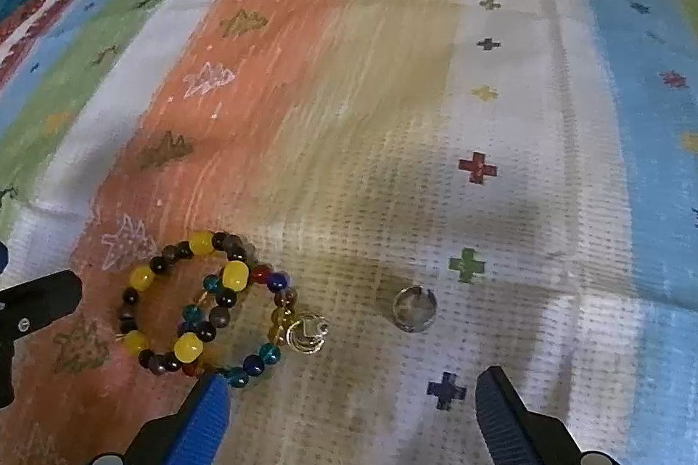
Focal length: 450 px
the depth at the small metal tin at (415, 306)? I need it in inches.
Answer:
7.7 inches
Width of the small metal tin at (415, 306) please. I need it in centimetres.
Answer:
1.9 centimetres
